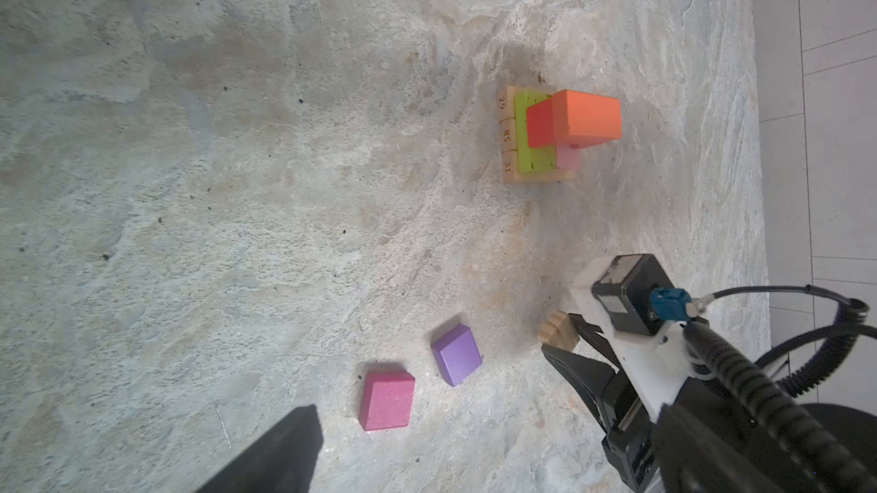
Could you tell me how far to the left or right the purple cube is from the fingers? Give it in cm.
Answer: left 1.9
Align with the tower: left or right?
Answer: right
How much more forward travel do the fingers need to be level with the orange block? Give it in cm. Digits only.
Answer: 21.0
